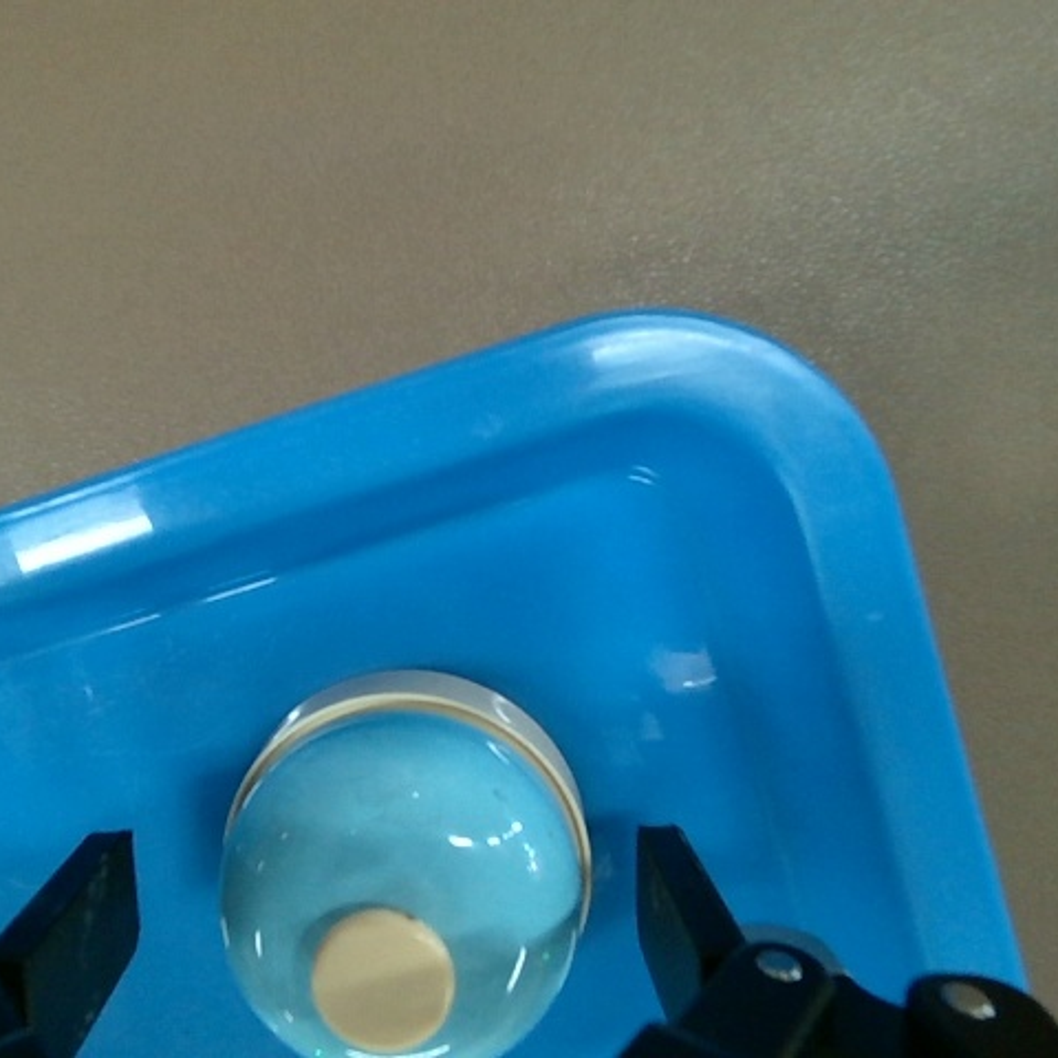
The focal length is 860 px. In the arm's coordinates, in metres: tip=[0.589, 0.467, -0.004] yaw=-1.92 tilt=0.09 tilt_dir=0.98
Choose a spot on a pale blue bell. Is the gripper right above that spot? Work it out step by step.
Pale blue bell: at (404, 871)
Where the gripper would land: (385, 843)
Offset right in the picture ≈ 0.009 m
Offset up in the picture ≈ 0.015 m (measured in the arm's xy plane; from this camera angle, the point appears below the landing spot)
Picture right, in the arm's axes = (cos(yaw), sin(yaw)) = (cos(-1.92), sin(-1.92)) = (-0.342, -0.940)
Picture up, in the arm's axes = (-sin(yaw), cos(yaw)) = (0.940, -0.342)
Move = offset right × picture right + offset up × picture up = 0.009 × (-0.342, -0.940) + 0.015 × (0.940, -0.342) = (0.011, -0.014) m
Goal = tip + move = (0.589, 0.467) + (0.011, -0.014) = (0.600, 0.453) m
Distance to move = √(0.011² + (-0.014)²) = 0.018 m
Lined up (within 0.02 m)? 0.018 < 0.02, so yes
